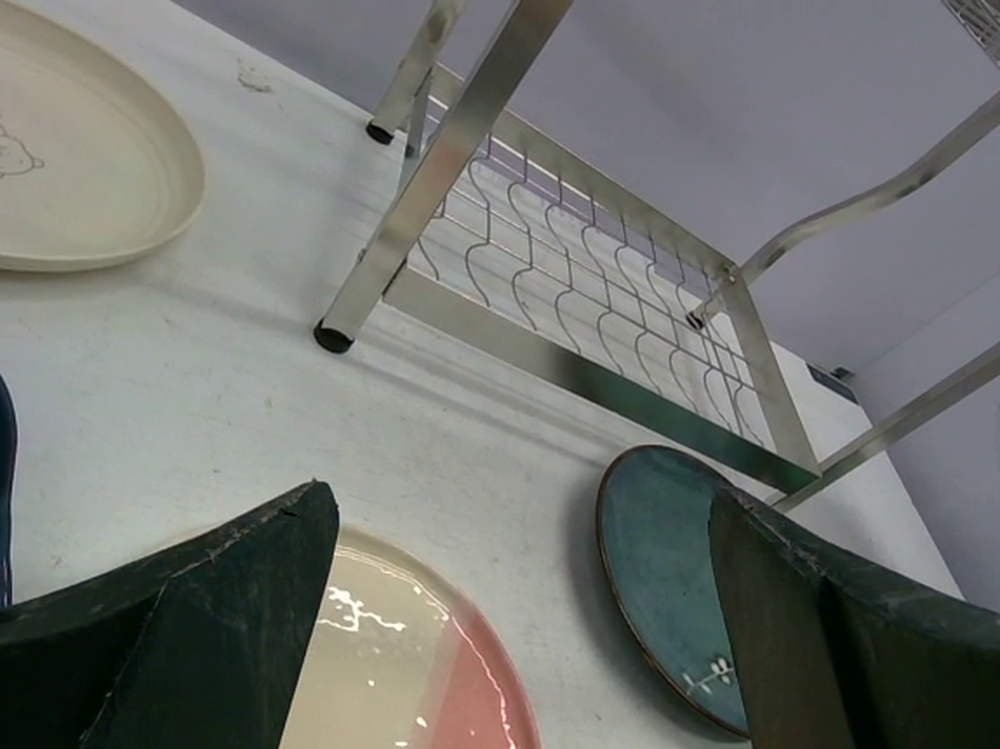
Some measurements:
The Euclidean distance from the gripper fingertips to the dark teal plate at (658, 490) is 36.0 cm.
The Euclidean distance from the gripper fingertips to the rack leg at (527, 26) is 23.3 cm.
